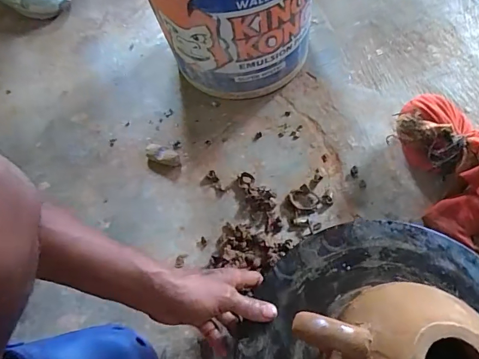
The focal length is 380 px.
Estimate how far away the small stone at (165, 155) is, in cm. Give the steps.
Opposite edges: (145, 151), (180, 160)
Actual size ≈ 6.2 cm
Size in pixels = √((180 - 145)² + (160 - 151)²) = 36 px
Distance from the camera = focal length · actual size / size in pixels = 380 · 6.2 / 36 = 65.4 cm
